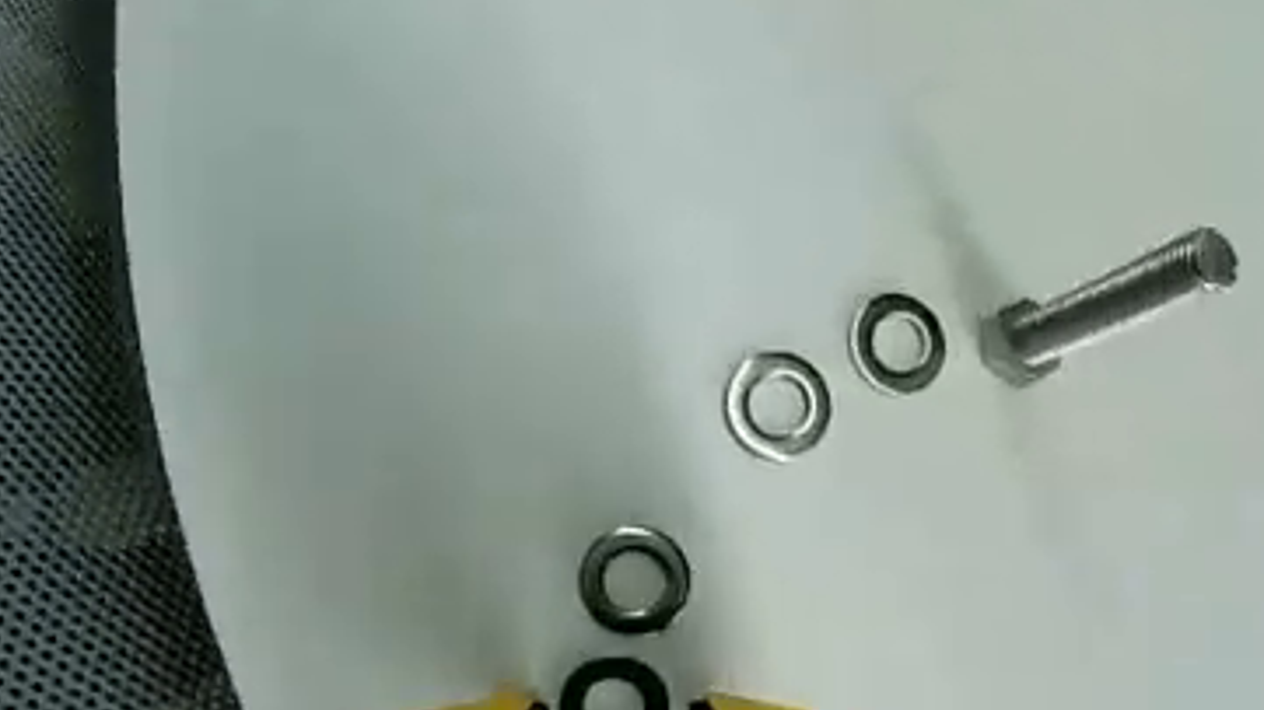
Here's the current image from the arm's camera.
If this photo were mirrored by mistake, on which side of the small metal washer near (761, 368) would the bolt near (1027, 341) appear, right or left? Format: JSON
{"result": "left"}
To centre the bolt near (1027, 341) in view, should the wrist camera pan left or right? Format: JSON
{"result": "right"}
